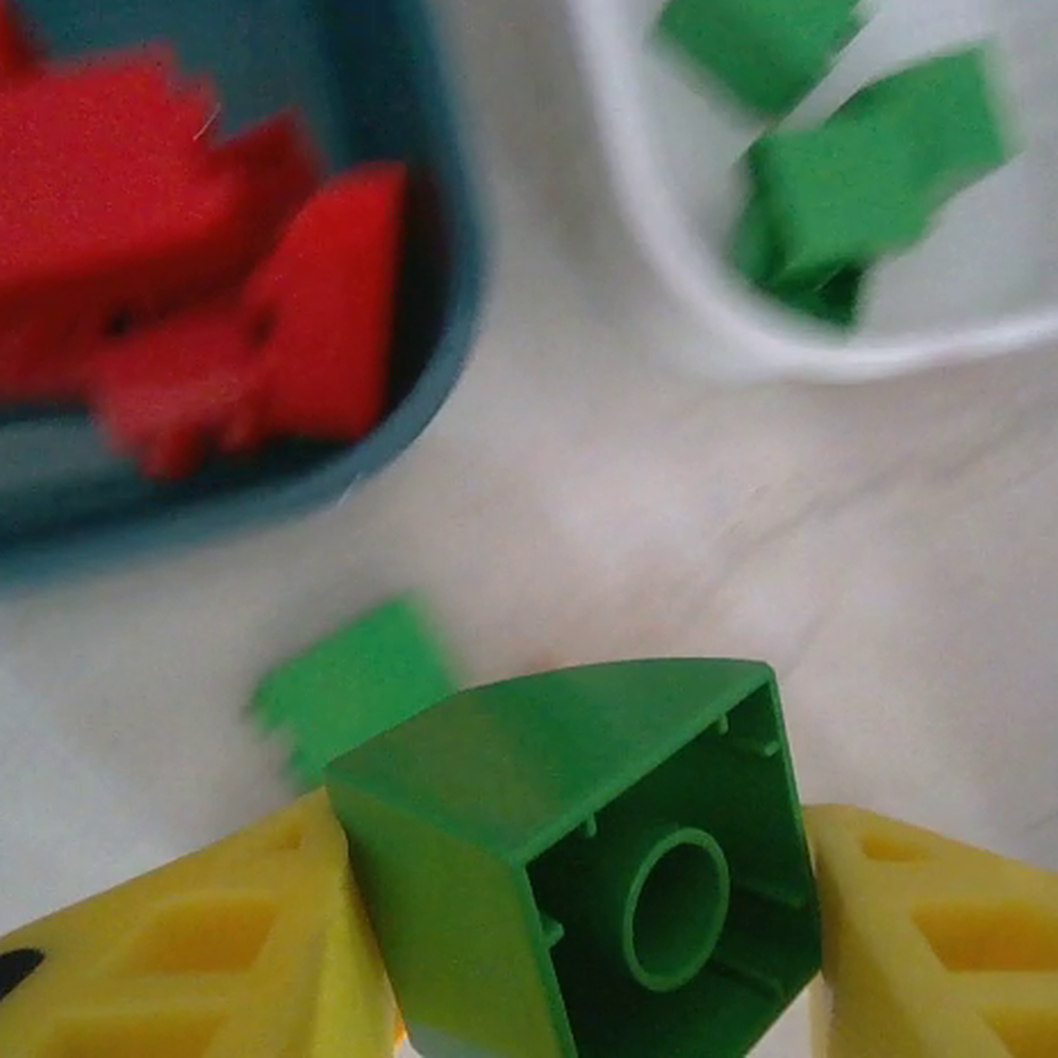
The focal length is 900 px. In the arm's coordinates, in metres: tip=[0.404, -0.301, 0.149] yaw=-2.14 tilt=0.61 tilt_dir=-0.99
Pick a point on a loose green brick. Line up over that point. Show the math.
Loose green brick: at (356, 683)
Spot straight below the gripper: (597, 852)
Gap right in the picture ≈ -0.022 m
Gap up in the picture ≈ 0.008 m
Picture right, in the arm's axes = (cos(yaw), sin(yaw)) = (cos(-2.14), sin(-2.14)) = (-0.539, -0.842)
Picture up, in the arm's axes = (-sin(yaw), cos(yaw)) = (0.842, -0.539)
Move = gap right * picture right + gap up * picture up = -0.022 * (-0.539, -0.842) + 0.008 * (0.842, -0.539) = (0.019, 0.014) m
Target = tip + move = (0.404, -0.301) + (0.019, 0.014) = (0.423, -0.287) m
Length of the move = sqrt(0.019^2 + 0.014^2) = 0.024 m
Already lined up (within 0.02 m)? 0.024 >= 0.02, so no
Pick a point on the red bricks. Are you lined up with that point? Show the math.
Red bricks: at (105, 219)
Spot straight below the gripper: (597, 852)
Gap right in the picture ≈ -0.065 m
Gap up in the picture ≈ 0.091 m
Picture right, in the arm's axes = (cos(yaw), sin(yaw)) = (cos(-2.14), sin(-2.14)) = (-0.539, -0.842)
Picture up, in the arm's axes = (-sin(yaw), cos(yaw)) = (0.842, -0.539)
Move = gap right * picture right + gap up * picture up = -0.065 * (-0.539, -0.842) + 0.091 * (0.842, -0.539) = (0.112, 0.006) m
Target = tip + move = (0.404, -0.301) + (0.112, 0.006) = (0.516, -0.295) m
Length of the move = sqrt(0.112^2 + 0.006^2) = 0.112 m
Lined up (within 0.02 m)? 0.112 >= 0.02, so no
